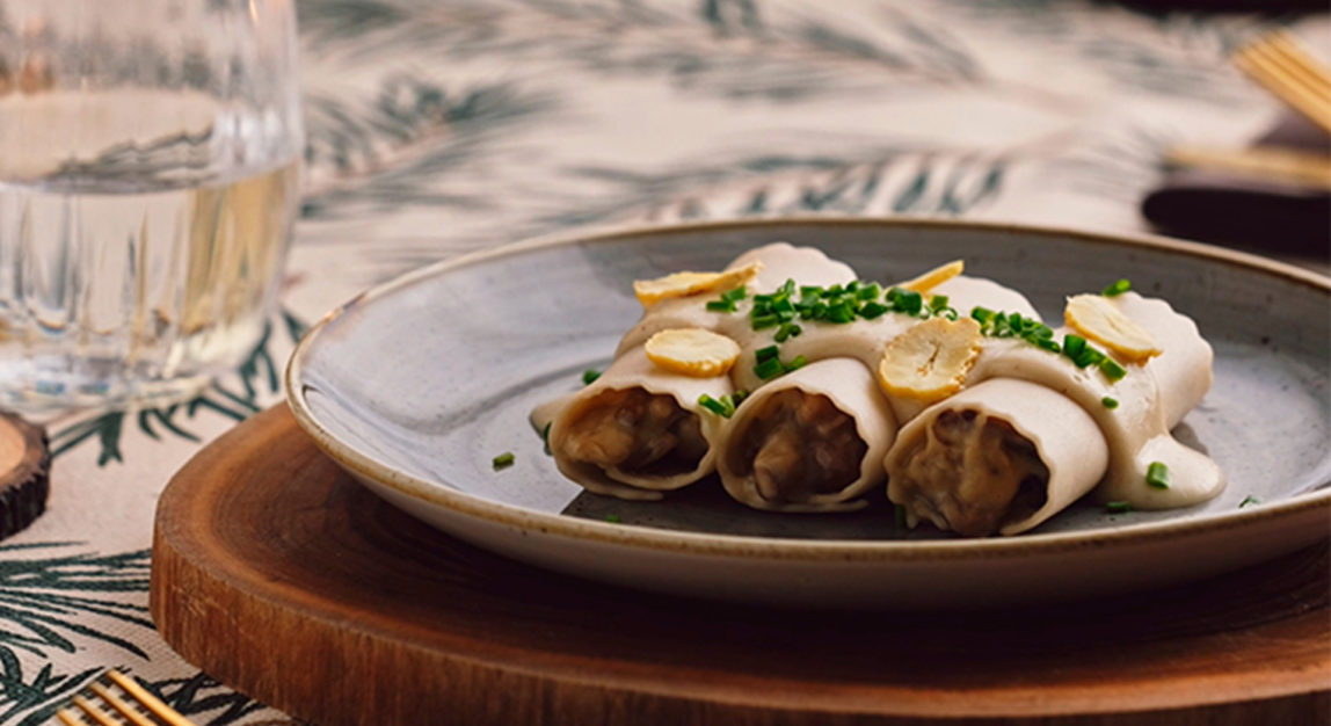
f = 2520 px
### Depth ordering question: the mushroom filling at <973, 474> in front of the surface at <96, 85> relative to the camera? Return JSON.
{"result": true}

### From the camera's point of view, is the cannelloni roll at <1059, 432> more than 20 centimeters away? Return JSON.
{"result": true}

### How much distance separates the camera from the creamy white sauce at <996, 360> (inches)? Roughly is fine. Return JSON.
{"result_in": 20}

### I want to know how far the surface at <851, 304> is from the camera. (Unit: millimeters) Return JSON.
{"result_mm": 531}

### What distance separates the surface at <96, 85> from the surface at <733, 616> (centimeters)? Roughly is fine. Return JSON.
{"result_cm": 28}

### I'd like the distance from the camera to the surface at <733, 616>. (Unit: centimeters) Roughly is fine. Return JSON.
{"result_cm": 46}

